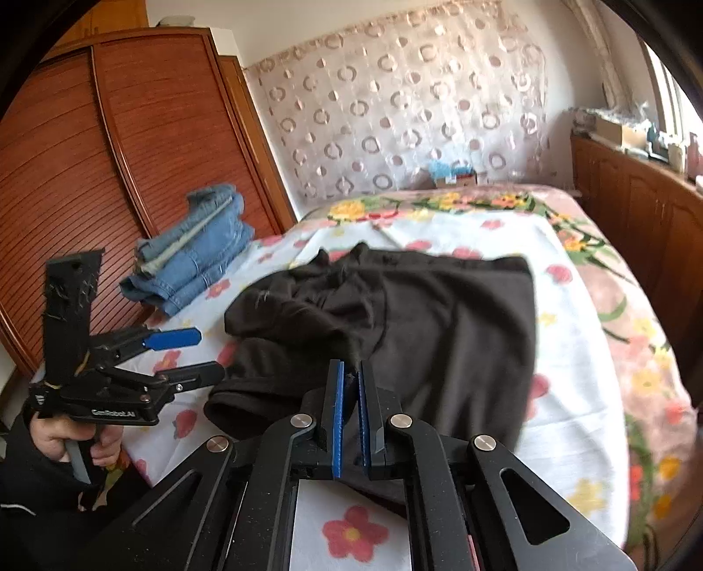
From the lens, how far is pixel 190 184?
3.414 ft

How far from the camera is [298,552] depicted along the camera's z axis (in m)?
0.157

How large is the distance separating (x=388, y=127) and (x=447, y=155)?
0.506m

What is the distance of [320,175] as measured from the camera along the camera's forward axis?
7.599 feet

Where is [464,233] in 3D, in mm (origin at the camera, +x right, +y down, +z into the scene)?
(197, -133, 444)

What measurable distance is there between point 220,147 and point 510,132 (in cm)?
194.8

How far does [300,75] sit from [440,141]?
126.9cm

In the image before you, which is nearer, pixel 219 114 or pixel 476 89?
pixel 219 114

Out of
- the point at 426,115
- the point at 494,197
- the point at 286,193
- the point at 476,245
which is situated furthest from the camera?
the point at 286,193

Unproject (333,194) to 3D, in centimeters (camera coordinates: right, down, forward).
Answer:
(-11.7, -103.7, 240.3)

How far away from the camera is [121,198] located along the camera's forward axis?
30.67 inches

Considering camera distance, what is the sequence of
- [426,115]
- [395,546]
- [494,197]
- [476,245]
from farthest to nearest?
[426,115], [494,197], [476,245], [395,546]

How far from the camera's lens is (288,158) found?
7.548ft

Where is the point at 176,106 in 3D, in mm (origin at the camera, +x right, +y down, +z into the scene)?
(-754, -908, 863)

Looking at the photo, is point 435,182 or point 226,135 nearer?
point 226,135

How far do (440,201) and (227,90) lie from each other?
1268mm

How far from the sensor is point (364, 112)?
1.840 m

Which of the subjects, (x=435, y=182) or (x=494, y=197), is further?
(x=435, y=182)

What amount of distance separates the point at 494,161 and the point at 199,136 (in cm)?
197.7

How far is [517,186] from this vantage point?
1.323 metres

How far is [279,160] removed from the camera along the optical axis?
2338 mm

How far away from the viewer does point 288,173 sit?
7.862ft

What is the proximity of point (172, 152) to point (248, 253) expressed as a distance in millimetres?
832
